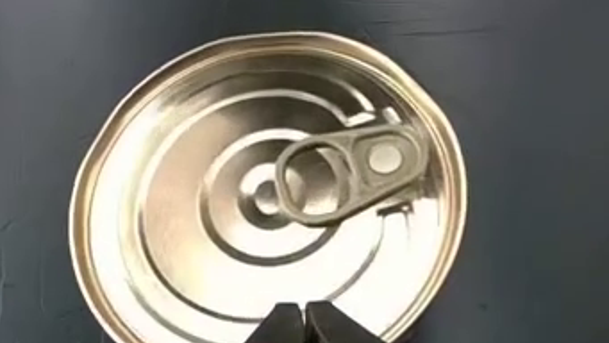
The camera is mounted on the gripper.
Operator: how much farther is point (34, 43) compared to point (259, 268)
Answer in centimetres. Digits only.
Robot: 7.5
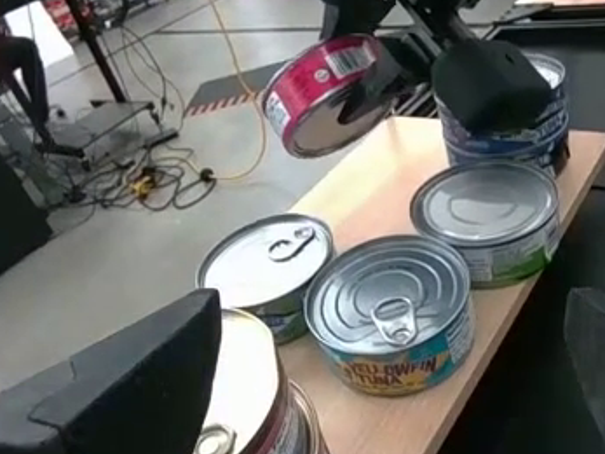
Operator: how much farther is point (258, 145) compared to point (485, 187)
Answer in centimetres. Digits only.
Robot: 230.1
